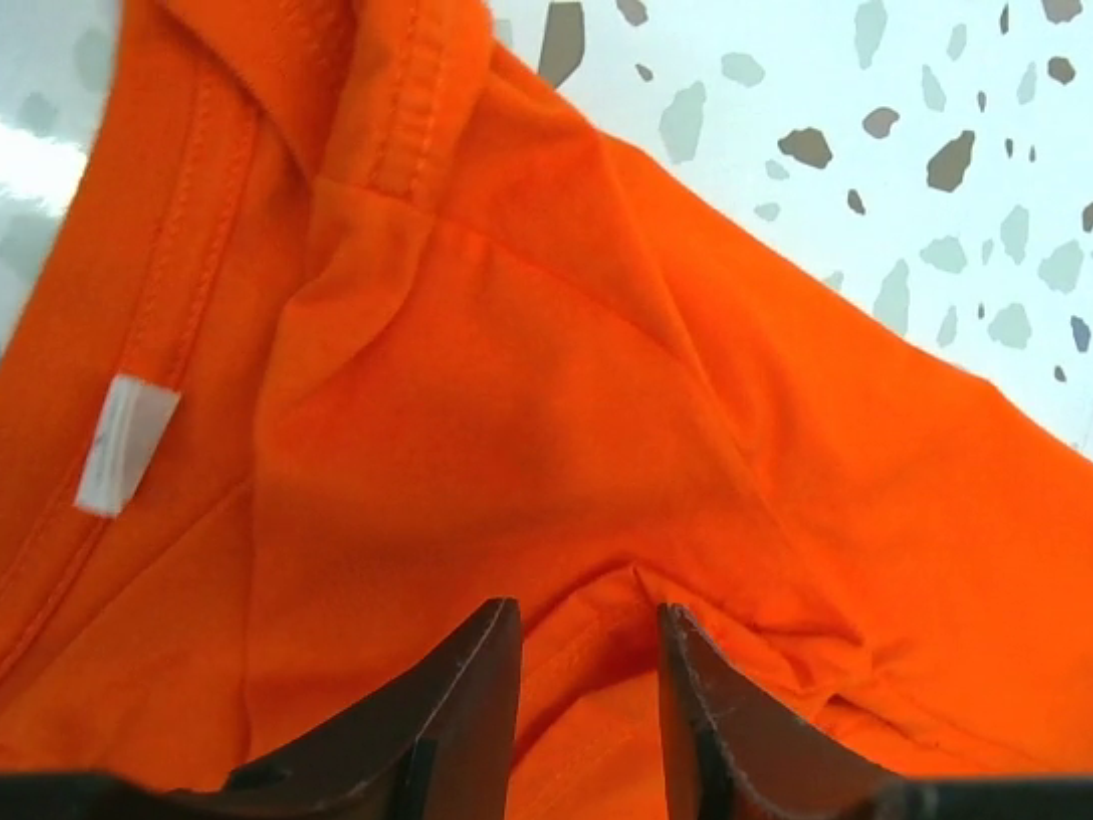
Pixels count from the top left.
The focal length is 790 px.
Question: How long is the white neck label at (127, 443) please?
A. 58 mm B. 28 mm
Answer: B.

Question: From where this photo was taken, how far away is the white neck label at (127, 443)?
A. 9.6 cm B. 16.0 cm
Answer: B.

